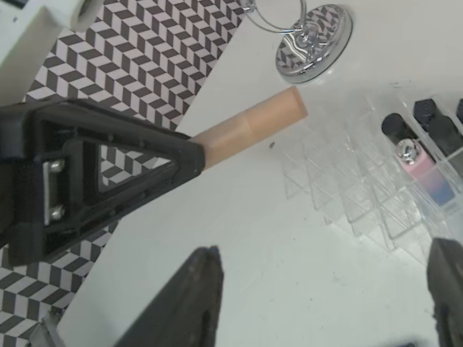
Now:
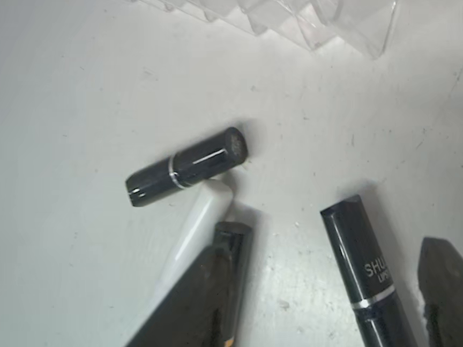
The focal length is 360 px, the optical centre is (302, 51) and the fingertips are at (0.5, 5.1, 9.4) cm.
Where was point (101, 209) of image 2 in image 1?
out of view
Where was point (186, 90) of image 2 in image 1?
[369, 303]
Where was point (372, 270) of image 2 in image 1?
out of view
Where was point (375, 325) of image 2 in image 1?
out of view
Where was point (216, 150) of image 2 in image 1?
out of view
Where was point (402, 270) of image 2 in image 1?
out of view
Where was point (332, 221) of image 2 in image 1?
out of view
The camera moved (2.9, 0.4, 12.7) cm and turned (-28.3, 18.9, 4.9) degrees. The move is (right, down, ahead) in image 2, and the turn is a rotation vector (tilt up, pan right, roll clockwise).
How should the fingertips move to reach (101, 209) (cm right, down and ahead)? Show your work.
Match in image 1: out of view, so can't triangulate
Depth ≈ 23.9 cm
Right of the camera ≈ -13.5 cm
Down from the camera ≈ 9.9 cm
From the fingertips = (right, down, depth) - fingertips = (-13.5, 9.9, 23.9) - (0.5, 5.1, 9.4) = (-14.0, 4.8, 14.5) cm
Is that point where the fingertips would close? no
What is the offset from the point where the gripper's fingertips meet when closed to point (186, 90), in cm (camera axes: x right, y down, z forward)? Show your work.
Match in image 1: (369, 303)
Lens distortion: small
Without the rotation = (369, 303) rotated by (28.3, -18.9, -4.9) degrees = (256, 91)
Shift in x = 256 - 186 = 70 px
Pixels from centre = 256 - 302 = -46 px
Depth = (focal length · move right - pixels from centre · move ahead) / shift = (360 · 2.9 - (-46) · 12.7) / 70 = (1044 - (-584.2)) / 70 = 1628.2 / 70 = 23.3 cm
Right of the camera = (x - centre x) · depth / focal length = (186 - 302) · 23.3 / 360 = -7.5 cm
Down from the camera = (y - centre y) · depth / focal length = (90 - 51) · 23.3 / 360 = 2.5 cm
From the fingertips = (right, down, depth) - fingertips = (-7.5, 2.5, 23.3) - (0.5, 5.1, 9.4) = (-8.0, -2.6, 13.9) cm
Is that point where the fingertips would close? no
